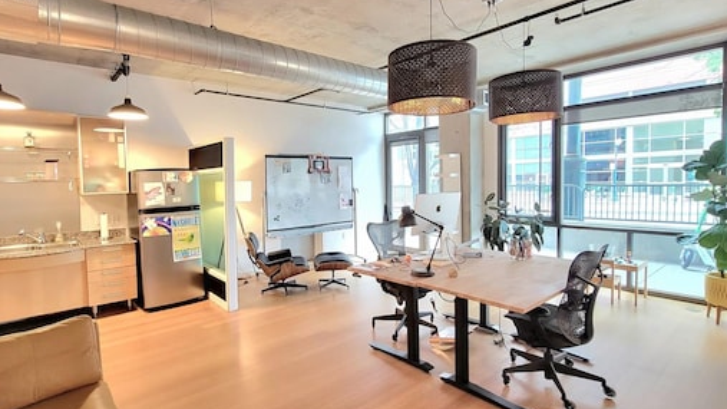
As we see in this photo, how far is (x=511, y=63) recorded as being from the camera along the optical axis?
5.19 meters

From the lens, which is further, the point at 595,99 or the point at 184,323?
the point at 595,99

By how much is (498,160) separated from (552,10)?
286 cm

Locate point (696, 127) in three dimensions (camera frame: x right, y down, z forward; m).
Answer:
(3.93, -0.93, 4.70)

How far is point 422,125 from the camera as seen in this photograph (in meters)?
7.43

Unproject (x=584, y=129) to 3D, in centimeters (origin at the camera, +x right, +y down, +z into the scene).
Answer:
(307, -105, 546)

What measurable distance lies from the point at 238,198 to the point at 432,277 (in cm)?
361

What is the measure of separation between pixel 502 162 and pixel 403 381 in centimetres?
417

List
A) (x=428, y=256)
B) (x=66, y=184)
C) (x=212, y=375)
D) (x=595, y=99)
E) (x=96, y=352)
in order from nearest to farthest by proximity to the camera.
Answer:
(x=96, y=352) → (x=212, y=375) → (x=428, y=256) → (x=66, y=184) → (x=595, y=99)

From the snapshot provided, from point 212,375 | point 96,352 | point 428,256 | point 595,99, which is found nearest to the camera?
point 96,352

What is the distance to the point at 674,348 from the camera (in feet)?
11.7

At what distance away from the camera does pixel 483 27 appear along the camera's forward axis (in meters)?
3.90

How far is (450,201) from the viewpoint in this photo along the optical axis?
3.49m

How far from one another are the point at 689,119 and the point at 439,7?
11.7 ft

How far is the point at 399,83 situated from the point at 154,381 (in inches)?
114

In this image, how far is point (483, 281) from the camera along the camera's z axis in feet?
9.57

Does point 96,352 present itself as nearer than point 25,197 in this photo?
Yes

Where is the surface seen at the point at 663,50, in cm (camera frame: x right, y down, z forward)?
(359, -185, 471)

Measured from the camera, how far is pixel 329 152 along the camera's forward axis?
7.20m

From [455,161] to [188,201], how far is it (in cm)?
399

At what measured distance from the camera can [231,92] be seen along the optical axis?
586 centimetres

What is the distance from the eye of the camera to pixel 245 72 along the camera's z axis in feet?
11.6

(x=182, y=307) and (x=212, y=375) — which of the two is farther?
(x=182, y=307)
